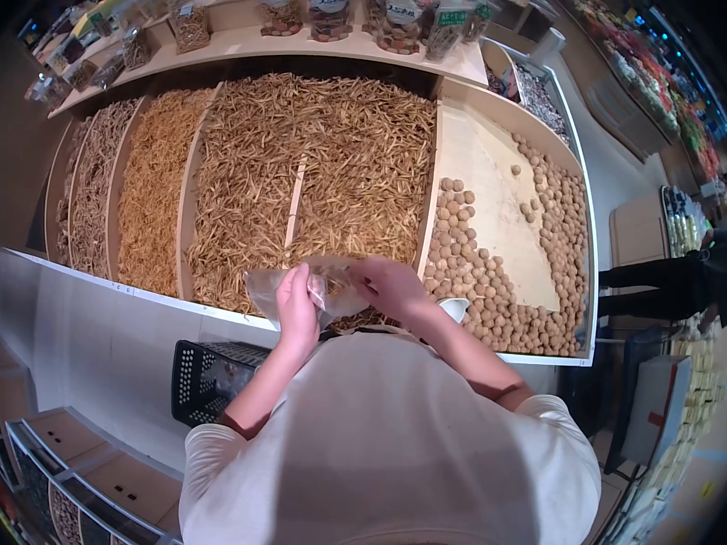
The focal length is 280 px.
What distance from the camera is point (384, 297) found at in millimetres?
426

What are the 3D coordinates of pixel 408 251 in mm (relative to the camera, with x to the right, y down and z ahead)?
(107, -49, 649)

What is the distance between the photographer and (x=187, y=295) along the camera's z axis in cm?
64.5

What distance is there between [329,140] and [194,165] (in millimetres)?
353

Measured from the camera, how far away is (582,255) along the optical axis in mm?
781

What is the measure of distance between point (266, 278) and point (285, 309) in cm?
20.3

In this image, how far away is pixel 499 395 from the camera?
15.04 inches

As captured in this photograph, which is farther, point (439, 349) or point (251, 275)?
point (251, 275)

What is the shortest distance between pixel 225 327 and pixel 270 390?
1189 mm

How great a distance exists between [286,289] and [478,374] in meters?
0.329

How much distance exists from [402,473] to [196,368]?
1.220 meters

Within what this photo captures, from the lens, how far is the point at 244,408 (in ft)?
1.231

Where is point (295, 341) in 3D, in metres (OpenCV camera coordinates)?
(-0.100, 0.101, 0.394)

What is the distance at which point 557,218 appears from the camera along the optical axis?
29.63 inches

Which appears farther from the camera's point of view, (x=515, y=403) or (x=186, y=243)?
(x=186, y=243)

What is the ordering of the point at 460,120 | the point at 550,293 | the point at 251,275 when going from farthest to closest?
1. the point at 550,293
2. the point at 460,120
3. the point at 251,275

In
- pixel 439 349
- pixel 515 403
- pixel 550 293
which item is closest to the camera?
pixel 515 403

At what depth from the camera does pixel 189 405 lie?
96.5cm

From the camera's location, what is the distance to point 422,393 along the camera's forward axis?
0.306 m

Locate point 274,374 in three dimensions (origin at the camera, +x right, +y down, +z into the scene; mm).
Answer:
(-136, 155, 389)

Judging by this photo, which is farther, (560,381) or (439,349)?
(560,381)

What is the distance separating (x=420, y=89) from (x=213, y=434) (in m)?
0.839

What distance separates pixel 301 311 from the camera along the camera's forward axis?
1.297 ft
